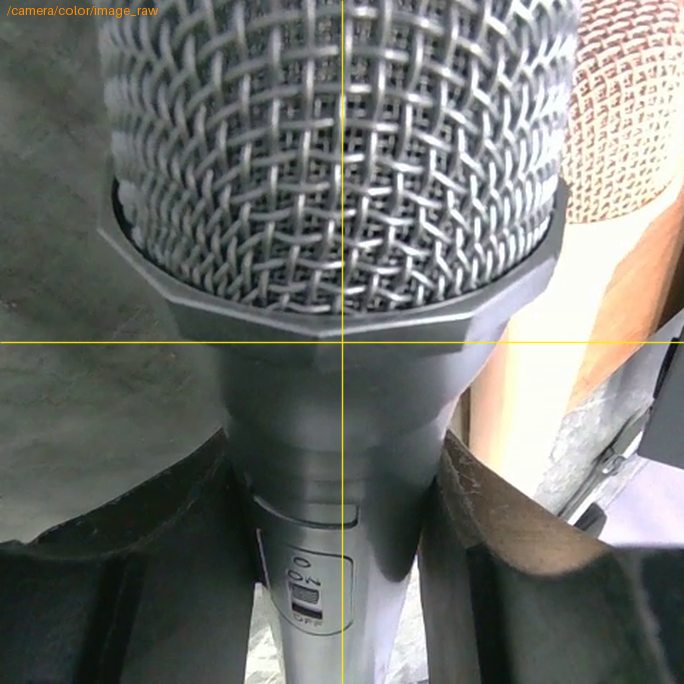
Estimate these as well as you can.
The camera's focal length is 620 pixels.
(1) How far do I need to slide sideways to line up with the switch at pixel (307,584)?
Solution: left: 0.2 inches
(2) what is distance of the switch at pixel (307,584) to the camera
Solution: 4.5 inches
